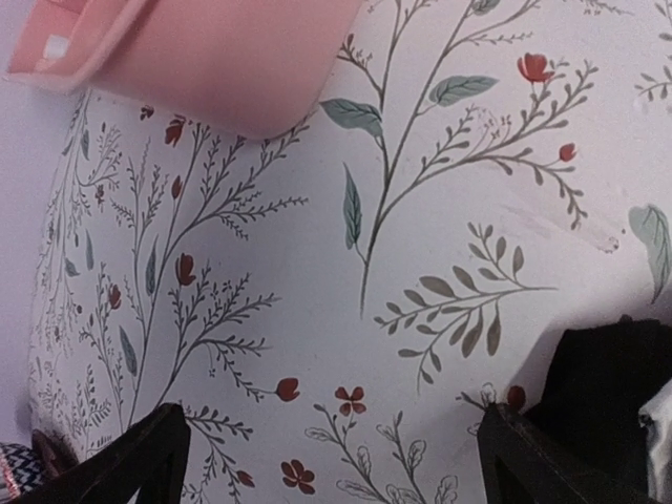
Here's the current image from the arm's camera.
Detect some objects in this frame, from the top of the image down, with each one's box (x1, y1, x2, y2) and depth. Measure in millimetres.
1. pink plastic bin: [8, 0, 362, 139]; 93 mm
2. black cloth: [525, 320, 672, 494]; 78 mm

